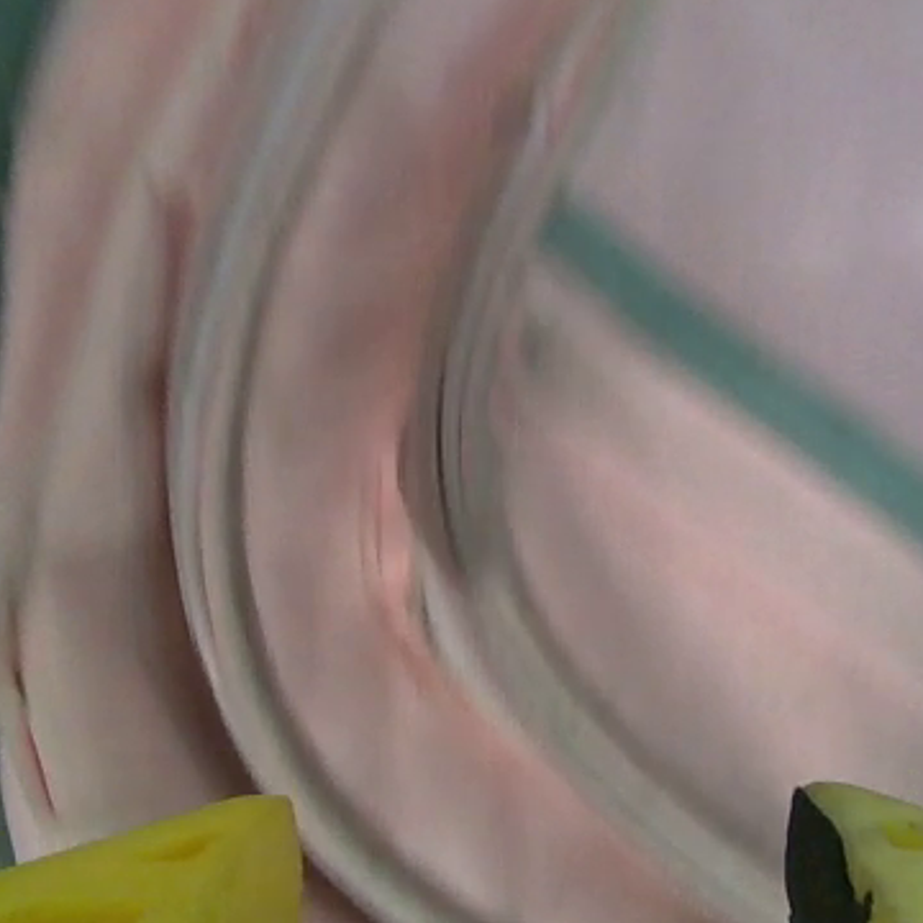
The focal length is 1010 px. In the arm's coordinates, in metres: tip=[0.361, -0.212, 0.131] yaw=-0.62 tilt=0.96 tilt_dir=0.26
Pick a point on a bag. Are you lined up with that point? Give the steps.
Bag: at (631, 362)
Spot straight below the gripper: (428, 827)
Error right in the picture ≈ 0.037 m
Error up in the picture ≈ 0.061 m
Picture right, in the arm's axes = (cos(yaw), sin(yaw)) = (cos(-0.62), sin(-0.62)) = (0.814, -0.581)
Picture up, in the arm's axes = (-sin(yaw), cos(yaw)) = (0.581, 0.814)
Move = error right × picture right + error up × picture up = 0.037 × (0.814, -0.581) + 0.061 × (0.581, 0.814) = (0.066, 0.028) m
New position = tip + move = (0.361, -0.212) + (0.066, 0.028) = (0.427, -0.184) m
Length of the move = √(0.066² + 0.028²) = 0.072 m
Lined up (within 0.02 m)? 0.072 ≥ 0.02, so no
